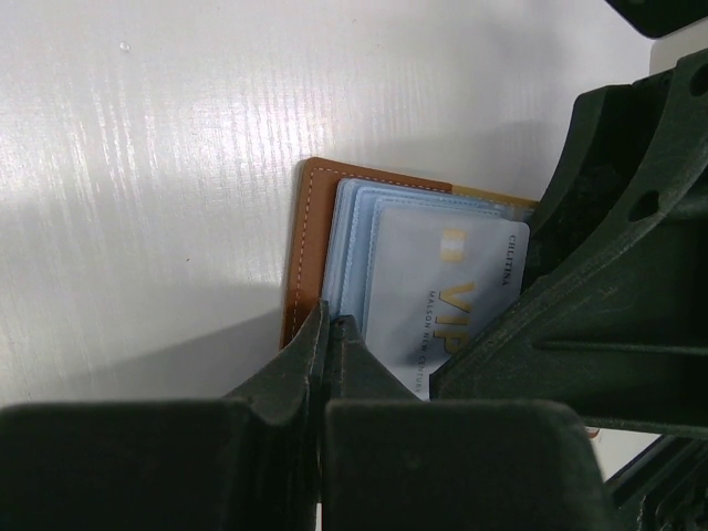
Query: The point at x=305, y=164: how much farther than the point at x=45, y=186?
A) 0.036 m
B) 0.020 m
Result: A)
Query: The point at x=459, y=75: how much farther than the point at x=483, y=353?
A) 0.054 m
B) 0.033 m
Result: A)
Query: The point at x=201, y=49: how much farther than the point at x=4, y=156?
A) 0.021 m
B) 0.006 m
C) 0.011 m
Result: A)
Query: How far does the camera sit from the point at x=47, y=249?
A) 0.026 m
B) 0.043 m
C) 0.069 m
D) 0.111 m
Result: D)
